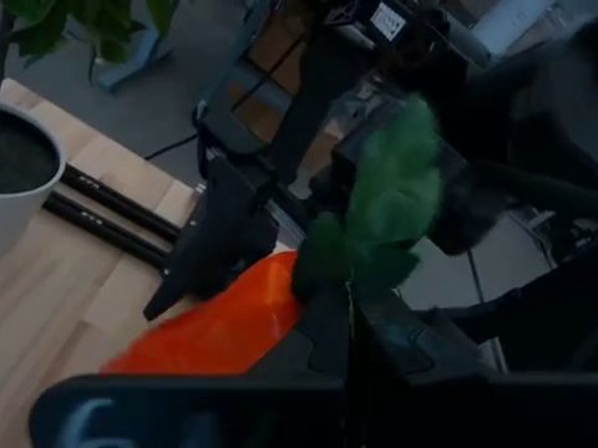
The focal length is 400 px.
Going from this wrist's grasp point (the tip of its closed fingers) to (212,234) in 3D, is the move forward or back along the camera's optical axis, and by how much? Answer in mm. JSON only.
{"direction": "forward", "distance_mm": 88}

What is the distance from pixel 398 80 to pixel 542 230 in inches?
228.31

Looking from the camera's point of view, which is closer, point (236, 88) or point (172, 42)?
point (236, 88)

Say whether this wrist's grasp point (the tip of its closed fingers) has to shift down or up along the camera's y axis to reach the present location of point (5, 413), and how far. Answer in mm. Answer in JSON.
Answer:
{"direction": "down", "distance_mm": 160}

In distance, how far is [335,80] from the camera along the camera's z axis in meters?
0.47

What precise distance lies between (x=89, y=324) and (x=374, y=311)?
1.598 feet

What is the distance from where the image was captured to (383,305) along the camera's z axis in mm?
84

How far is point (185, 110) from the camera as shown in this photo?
2.29 metres

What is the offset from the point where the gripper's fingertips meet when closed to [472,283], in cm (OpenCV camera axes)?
(141.4, 46.5, 314.7)

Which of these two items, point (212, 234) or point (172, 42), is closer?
point (212, 234)

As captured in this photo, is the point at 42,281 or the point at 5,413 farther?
the point at 42,281

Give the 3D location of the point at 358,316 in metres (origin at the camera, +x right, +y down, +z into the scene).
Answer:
(0.012, 0.019, 0.083)

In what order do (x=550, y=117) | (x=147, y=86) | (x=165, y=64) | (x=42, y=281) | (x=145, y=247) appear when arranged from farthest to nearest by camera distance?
(x=165, y=64)
(x=147, y=86)
(x=145, y=247)
(x=42, y=281)
(x=550, y=117)

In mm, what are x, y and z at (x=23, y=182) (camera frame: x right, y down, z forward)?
(-273, -41, 404)

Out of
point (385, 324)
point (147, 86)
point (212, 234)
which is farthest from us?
point (147, 86)

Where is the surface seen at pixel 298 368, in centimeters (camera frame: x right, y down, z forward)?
(0.0, 2.2, 6.0)

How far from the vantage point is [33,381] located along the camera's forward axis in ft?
1.36

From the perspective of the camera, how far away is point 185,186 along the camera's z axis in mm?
712

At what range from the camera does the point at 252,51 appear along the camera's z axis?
2.18 meters

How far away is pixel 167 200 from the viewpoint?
66.7cm

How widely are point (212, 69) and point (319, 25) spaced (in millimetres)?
2535

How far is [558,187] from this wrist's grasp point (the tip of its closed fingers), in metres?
0.12

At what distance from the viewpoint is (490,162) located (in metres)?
0.18

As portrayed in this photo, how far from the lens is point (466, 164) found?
0.543ft

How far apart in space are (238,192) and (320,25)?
321mm

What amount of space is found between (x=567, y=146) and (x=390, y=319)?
0.455 ft

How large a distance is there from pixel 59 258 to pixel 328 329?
20.79 inches
